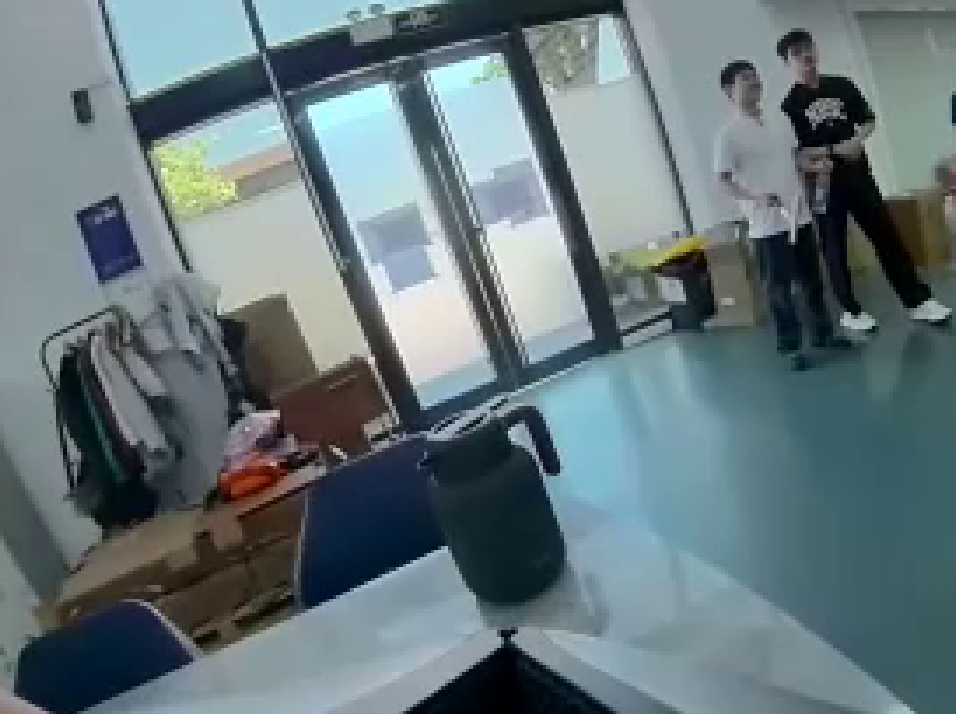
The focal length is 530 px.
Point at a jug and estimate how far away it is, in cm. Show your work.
Location: (495, 509)
Edge pixels: (440, 522), (546, 499)
Span in pixels = sqrt((546 - 440)**2 + (522 - 499)**2) = 108 px
Actual span ~ 11.5 cm
Depth = focal length * actual span / span in pixels = 530 * 11.5 / 108 = 56.4 cm
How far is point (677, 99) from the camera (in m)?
3.221
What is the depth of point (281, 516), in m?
1.853
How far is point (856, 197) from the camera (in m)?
2.502
